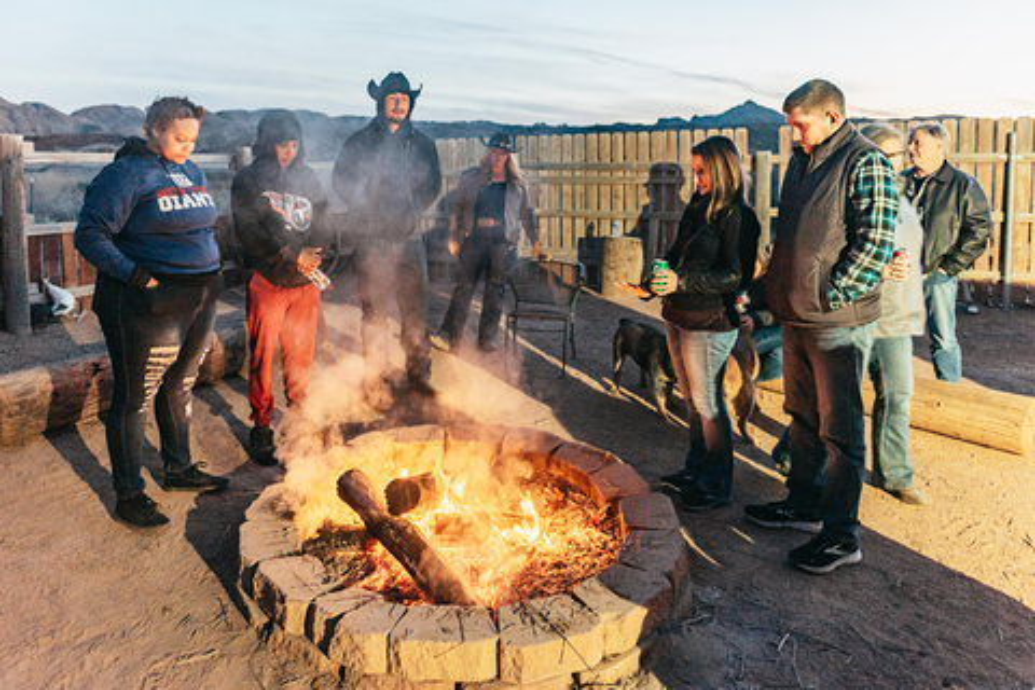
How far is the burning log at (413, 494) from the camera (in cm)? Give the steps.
Endpoints: (385, 499), (441, 487)
Actual span ~ 29.5 cm
Span in the image = sqrt((441 - 385)**2 + (499 - 487)**2) = 57 px
Focal length ~ 770 px
Distance from the camera = focal length * actual span / span in the image = 770 * 29.5 / 57 = 398.5 cm
